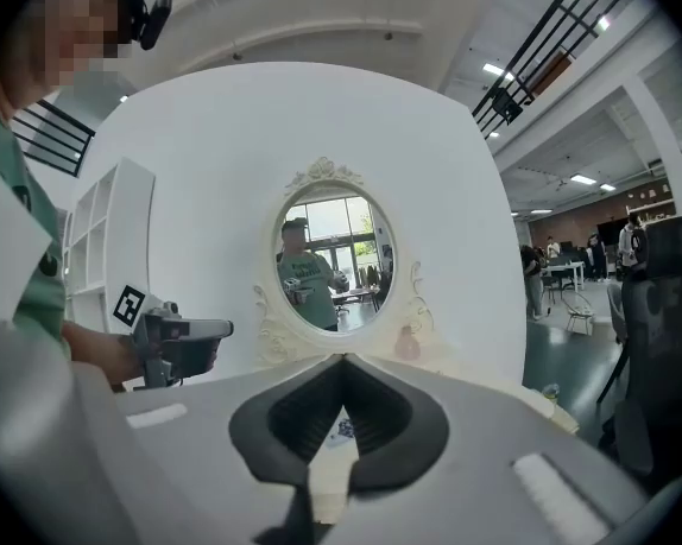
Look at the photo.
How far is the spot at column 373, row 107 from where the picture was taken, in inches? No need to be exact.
25 in.
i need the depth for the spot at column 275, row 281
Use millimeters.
625 mm.
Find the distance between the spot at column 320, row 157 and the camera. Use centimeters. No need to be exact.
62 cm.
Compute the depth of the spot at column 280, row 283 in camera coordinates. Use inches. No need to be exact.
26 in.
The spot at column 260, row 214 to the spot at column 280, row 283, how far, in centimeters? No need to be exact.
27 cm.
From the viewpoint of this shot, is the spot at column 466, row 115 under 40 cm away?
No.
